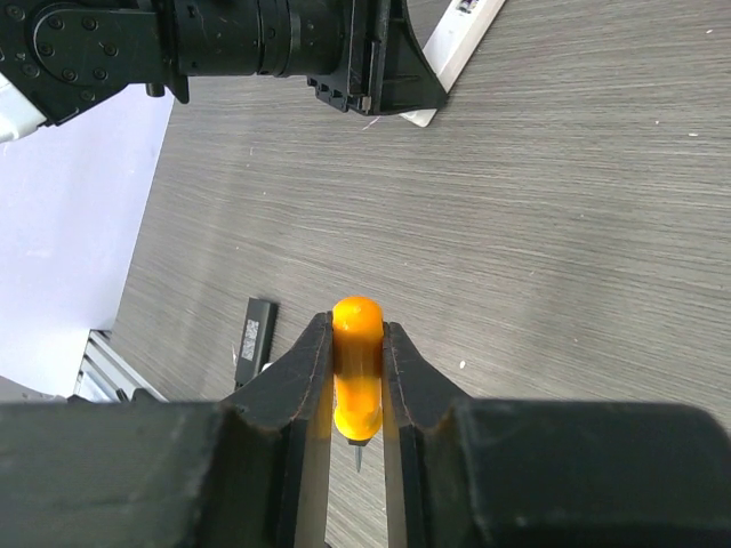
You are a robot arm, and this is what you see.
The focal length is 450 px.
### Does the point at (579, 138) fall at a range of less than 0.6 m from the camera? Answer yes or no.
yes

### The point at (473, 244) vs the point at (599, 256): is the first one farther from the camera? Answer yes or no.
yes

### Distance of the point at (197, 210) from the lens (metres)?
0.596 m

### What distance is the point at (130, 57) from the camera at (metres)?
0.226 m

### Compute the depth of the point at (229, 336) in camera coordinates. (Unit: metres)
0.513 m

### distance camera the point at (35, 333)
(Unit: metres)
0.696 m

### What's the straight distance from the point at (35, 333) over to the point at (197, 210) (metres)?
0.358 m

